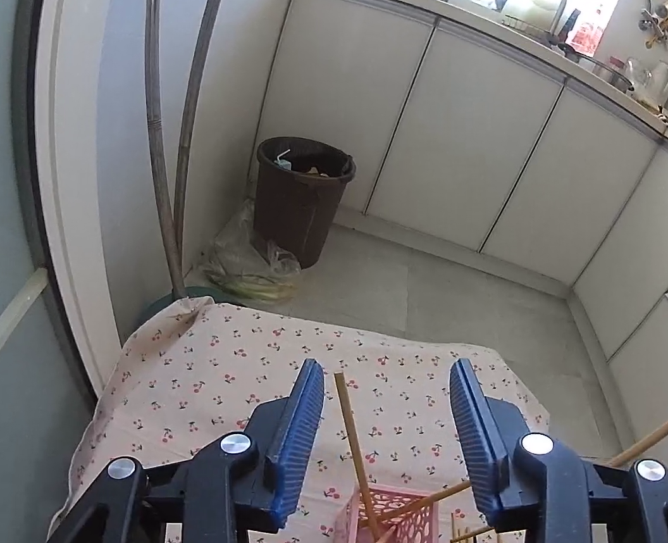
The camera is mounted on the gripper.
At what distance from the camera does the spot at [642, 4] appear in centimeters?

It's about 97 cm away.

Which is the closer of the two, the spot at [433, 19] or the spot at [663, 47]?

The spot at [433, 19].

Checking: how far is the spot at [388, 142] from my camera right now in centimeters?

Depth: 109 cm.

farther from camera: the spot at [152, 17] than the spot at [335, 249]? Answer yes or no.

no

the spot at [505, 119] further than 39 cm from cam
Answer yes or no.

yes

